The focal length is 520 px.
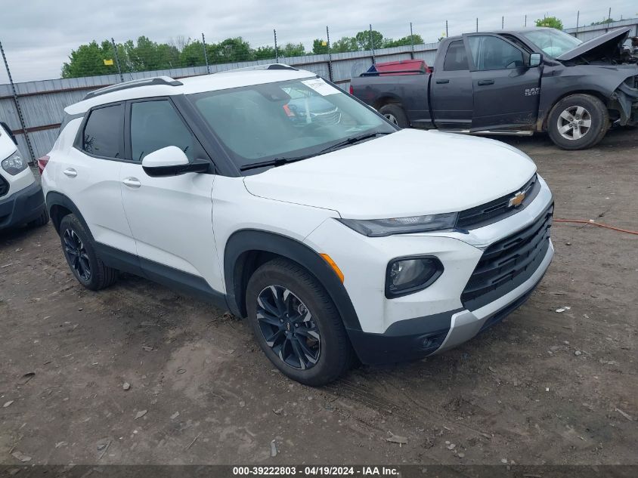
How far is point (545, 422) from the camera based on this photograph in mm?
2661

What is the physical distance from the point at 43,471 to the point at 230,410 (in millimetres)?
1009

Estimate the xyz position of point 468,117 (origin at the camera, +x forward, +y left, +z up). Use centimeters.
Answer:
(886, -255, 208)

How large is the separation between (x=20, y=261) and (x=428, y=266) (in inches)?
220

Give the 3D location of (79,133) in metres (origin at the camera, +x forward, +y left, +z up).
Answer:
(4.54, 2.09, 0.93)

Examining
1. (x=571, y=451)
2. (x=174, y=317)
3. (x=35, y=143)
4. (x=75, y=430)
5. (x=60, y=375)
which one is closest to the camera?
(x=571, y=451)

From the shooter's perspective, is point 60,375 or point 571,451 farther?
point 60,375

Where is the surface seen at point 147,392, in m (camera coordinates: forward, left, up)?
(3.32, 1.10, -0.98)

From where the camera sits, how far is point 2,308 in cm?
493

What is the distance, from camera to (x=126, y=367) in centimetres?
364

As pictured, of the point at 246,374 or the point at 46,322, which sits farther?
the point at 46,322

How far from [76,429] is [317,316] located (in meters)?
1.59

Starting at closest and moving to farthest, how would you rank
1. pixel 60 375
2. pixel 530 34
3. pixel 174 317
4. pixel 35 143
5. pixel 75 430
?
pixel 75 430, pixel 60 375, pixel 174 317, pixel 530 34, pixel 35 143

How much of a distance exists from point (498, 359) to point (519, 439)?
27.6 inches

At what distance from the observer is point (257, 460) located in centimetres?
264

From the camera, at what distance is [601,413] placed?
8.78ft

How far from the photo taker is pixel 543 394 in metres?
2.86

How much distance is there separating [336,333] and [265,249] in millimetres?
607

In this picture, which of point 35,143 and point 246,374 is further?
point 35,143

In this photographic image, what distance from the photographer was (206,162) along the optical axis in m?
3.17

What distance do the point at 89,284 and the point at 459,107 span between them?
6630mm

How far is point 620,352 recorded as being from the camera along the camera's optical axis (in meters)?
3.14

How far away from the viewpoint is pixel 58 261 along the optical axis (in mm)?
6119
